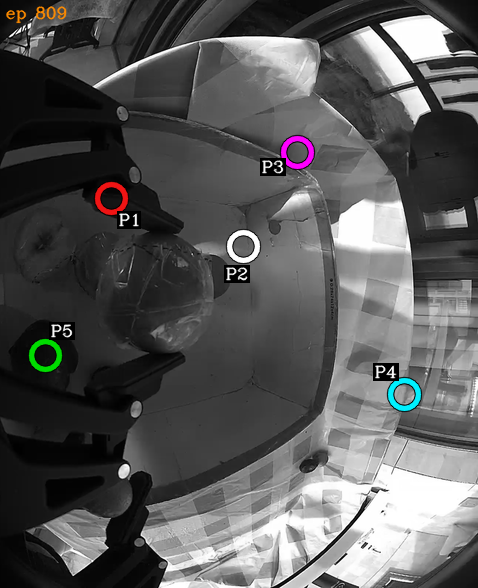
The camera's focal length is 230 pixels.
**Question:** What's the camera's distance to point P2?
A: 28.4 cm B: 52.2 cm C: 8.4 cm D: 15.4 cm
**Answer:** A

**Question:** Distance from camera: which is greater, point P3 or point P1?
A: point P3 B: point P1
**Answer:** A

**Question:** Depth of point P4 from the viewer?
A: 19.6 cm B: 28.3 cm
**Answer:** B

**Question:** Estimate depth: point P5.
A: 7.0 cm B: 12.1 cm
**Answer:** B

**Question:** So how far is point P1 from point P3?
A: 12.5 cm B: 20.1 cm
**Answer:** B

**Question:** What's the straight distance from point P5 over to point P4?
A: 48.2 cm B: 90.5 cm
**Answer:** A

